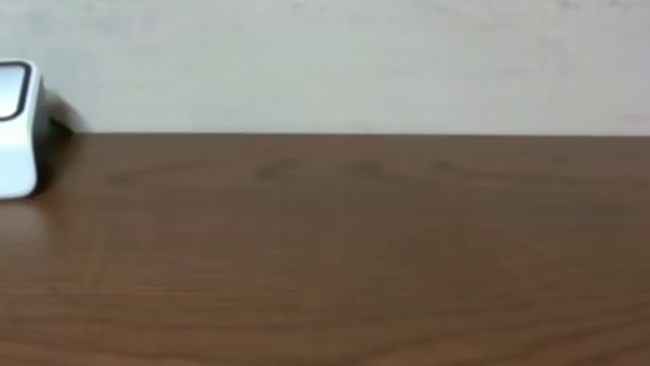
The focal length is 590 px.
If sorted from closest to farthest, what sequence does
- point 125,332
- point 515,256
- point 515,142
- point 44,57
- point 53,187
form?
point 125,332
point 515,256
point 53,187
point 44,57
point 515,142

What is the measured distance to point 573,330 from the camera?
0.373m

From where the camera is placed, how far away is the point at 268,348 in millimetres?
334

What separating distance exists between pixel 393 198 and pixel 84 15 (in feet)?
1.088

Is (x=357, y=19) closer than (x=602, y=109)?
Yes

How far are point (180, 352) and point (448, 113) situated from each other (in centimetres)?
39.3

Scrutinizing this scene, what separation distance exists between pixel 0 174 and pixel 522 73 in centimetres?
48.6

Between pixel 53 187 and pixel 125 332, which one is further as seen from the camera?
pixel 53 187

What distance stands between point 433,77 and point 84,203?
1.150ft

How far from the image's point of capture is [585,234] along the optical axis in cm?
47.4

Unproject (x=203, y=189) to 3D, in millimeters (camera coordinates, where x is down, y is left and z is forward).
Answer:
(6, 105, 498)

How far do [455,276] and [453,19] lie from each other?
26.9 centimetres

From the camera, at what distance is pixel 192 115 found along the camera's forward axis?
592 millimetres

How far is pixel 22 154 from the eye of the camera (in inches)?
17.37

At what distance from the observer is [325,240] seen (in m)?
0.441

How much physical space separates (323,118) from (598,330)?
0.325 meters

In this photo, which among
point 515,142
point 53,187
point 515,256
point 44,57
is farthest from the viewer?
point 515,142

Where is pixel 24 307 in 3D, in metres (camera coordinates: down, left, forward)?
(0.079, 0.191, 0.347)

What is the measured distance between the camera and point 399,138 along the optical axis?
0.615 metres

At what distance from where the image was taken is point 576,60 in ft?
1.985

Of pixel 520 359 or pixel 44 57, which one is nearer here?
pixel 520 359

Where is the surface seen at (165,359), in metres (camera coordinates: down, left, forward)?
(0.100, 0.090, 0.319)

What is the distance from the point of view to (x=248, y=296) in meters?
0.375
